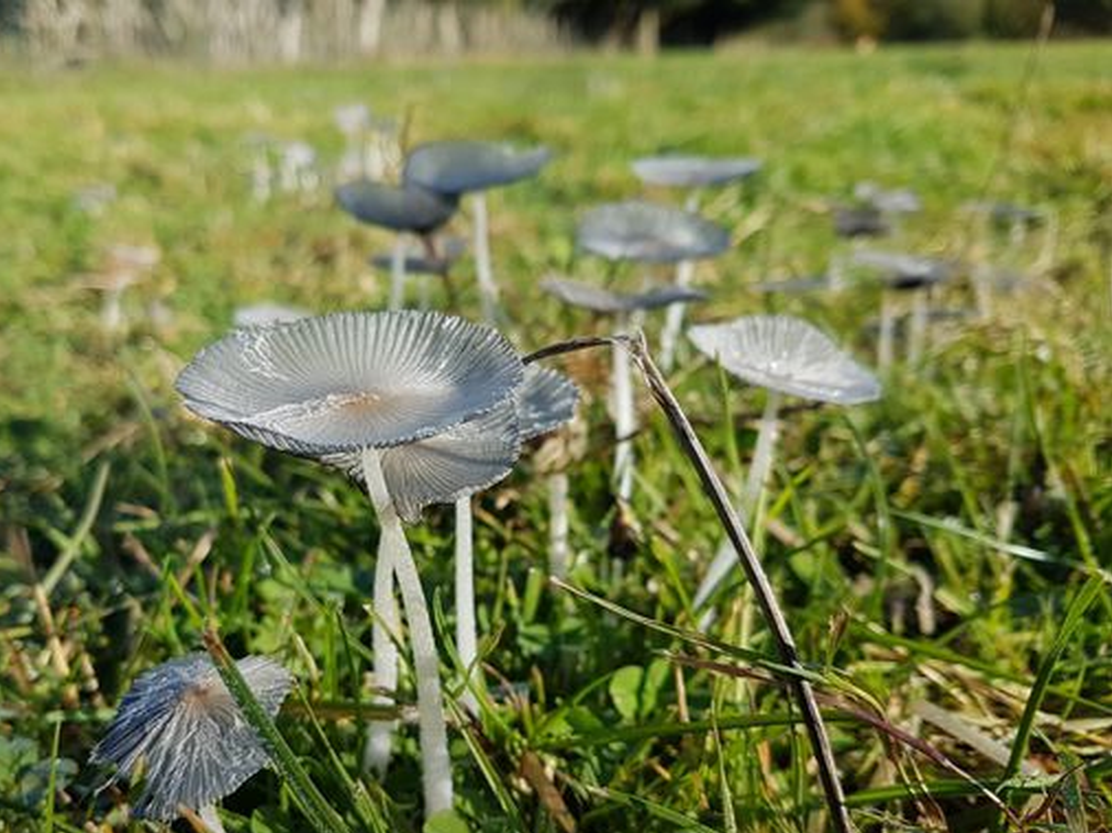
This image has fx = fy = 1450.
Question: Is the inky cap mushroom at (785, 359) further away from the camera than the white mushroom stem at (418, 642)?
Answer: Yes

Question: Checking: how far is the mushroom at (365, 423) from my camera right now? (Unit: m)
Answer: Approximately 0.191 m

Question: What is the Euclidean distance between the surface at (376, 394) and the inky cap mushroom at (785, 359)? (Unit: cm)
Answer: Approximately 10.1 cm

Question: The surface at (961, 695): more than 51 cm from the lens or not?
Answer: No

